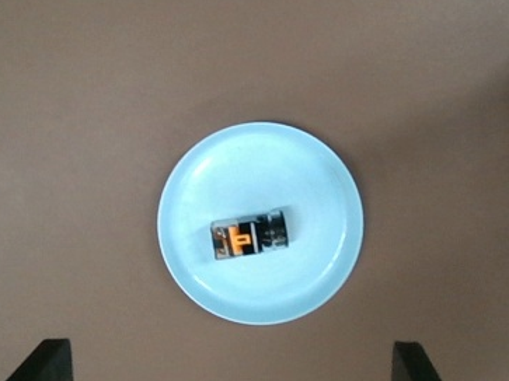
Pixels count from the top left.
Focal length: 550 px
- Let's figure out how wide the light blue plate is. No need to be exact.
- 0.19m.
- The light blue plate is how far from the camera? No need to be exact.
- 0.50m.
